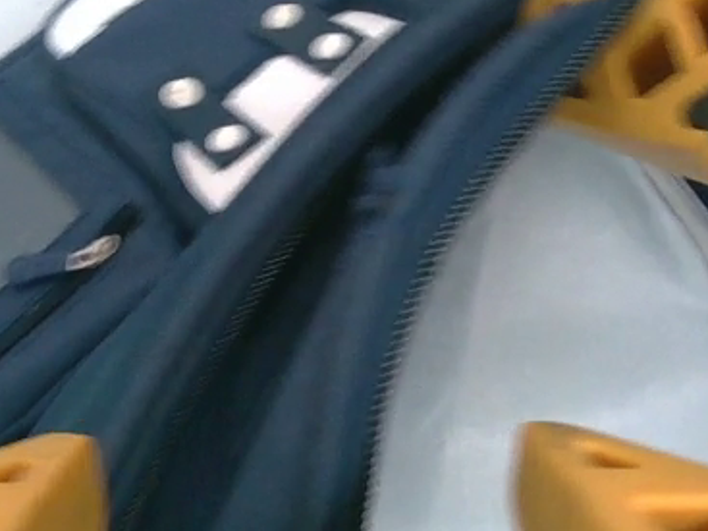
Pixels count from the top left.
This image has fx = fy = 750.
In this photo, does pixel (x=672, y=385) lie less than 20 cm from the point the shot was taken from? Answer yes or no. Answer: No.
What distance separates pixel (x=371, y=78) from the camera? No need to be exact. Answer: Estimated at 0.12 m.
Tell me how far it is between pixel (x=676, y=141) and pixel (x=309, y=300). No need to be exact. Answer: Close to 0.06 m.
